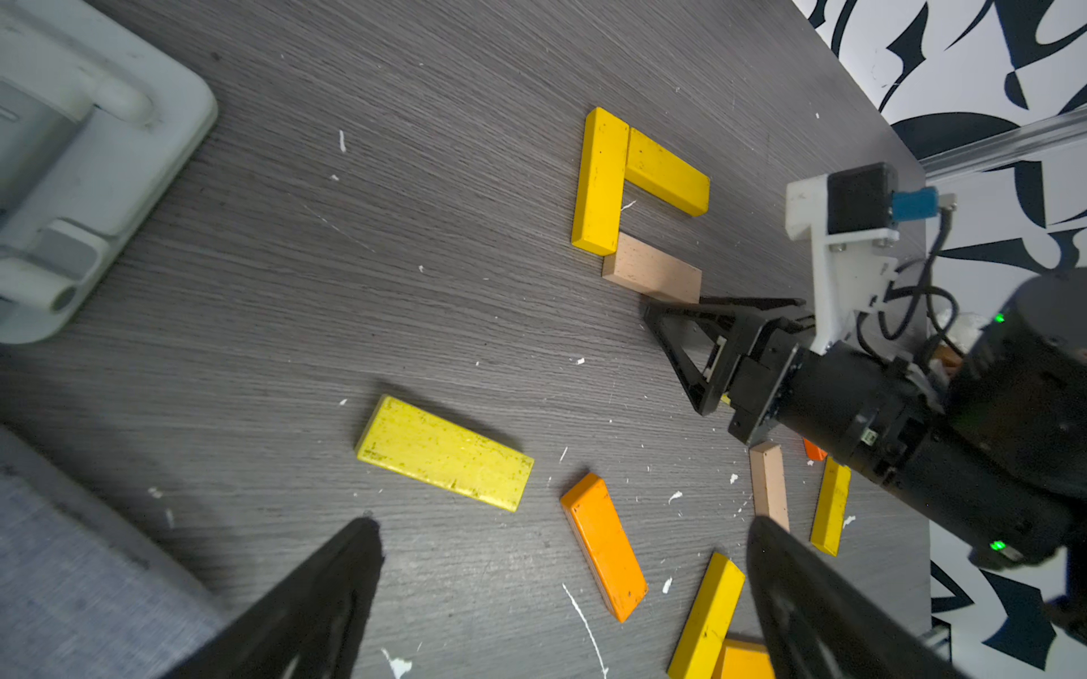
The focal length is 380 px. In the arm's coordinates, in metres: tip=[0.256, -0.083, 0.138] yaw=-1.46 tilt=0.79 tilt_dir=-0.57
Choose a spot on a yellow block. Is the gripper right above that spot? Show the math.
Yellow block: pixel (413, 444)
Spot straight below the gripper: (434, 460)
Error right in the image ≈ -0.010 m
Error up in the image ≈ 0.008 m
Image right, in the arm's axes = (cos(yaw), sin(yaw)) = (cos(-1.46), sin(-1.46)) = (0.111, -0.994)
Image up, in the arm's axes = (-sin(yaw), cos(yaw)) = (0.994, 0.111)
Move = error right × image right + error up × image up = -0.010 × (0.111, -0.994) + 0.008 × (0.994, 0.111) = (0.007, 0.011) m
Goal = tip + move = (0.256, -0.083) + (0.007, 0.011) = (0.263, -0.072) m
Length of the move = √(0.007² + 0.011²) = 0.013 m
Lined up (within 0.02 m)? 0.013 < 0.02, so yes
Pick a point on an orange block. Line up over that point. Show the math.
Orange block: pixel (586, 503)
Spot straight below the gripper: (434, 460)
Error right in the image ≈ 0.093 m
Error up in the image ≈ -0.033 m
Image right, in the arm's axes = (cos(yaw), sin(yaw)) = (cos(-1.46), sin(-1.46)) = (0.111, -0.994)
Image up, in the arm's axes = (-sin(yaw), cos(yaw)) = (0.994, 0.111)
Move = error right × image right + error up × image up = 0.093 × (0.111, -0.994) + (-0.033) × (0.994, 0.111) = (-0.022, -0.096) m
Goal = tip + move = (0.256, -0.083) + (-0.022, -0.096) = (0.234, -0.179) m
Length of the move = √((-0.022)² + (-0.096)²) = 0.098 m
Lined up before moving (within 0.02 m)? 0.098 ≥ 0.02, so no
